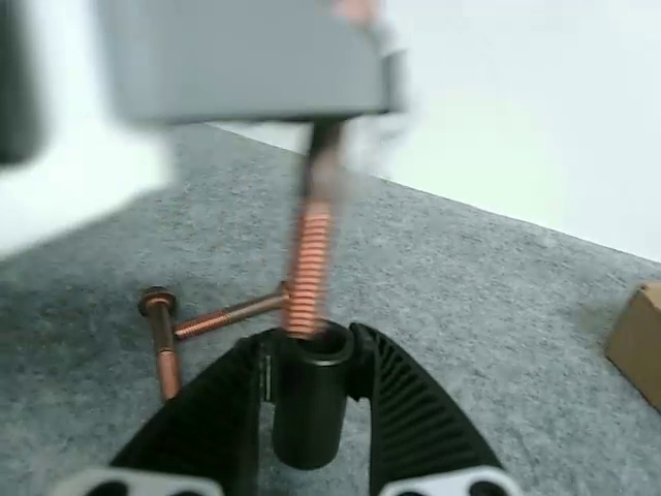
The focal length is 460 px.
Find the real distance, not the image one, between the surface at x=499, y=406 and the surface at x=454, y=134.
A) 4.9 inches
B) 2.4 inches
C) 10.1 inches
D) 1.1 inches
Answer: C
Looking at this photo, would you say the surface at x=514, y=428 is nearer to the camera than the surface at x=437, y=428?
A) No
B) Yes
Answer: A
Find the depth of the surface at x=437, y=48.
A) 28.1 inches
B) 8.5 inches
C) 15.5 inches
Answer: C
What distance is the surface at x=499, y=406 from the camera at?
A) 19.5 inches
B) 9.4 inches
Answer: B
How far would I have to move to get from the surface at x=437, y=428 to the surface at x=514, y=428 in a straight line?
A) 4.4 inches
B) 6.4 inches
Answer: B
